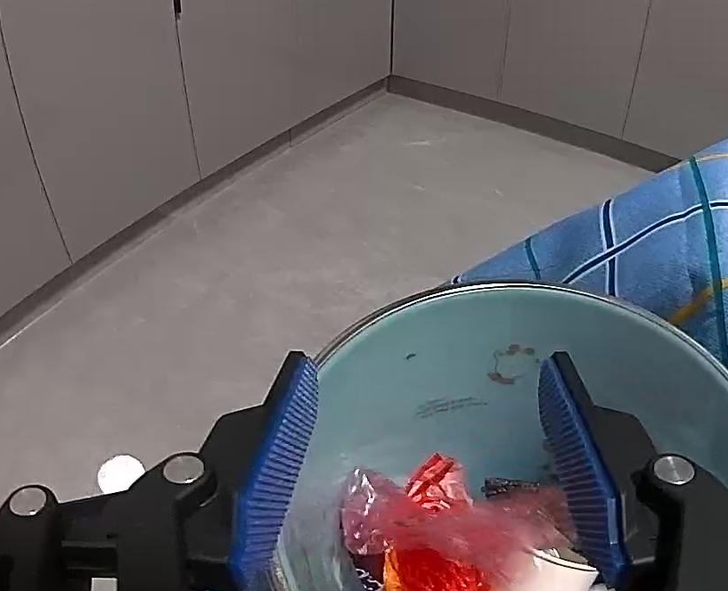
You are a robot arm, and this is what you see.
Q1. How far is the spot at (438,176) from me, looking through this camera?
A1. approximately 1458 millimeters

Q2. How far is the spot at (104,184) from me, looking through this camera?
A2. approximately 1070 millimeters

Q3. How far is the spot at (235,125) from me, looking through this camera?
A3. approximately 1326 millimeters

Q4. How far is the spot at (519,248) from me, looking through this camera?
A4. approximately 457 millimeters

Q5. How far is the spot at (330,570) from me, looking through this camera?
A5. approximately 255 millimeters

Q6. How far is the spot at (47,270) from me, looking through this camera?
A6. approximately 1032 millimeters

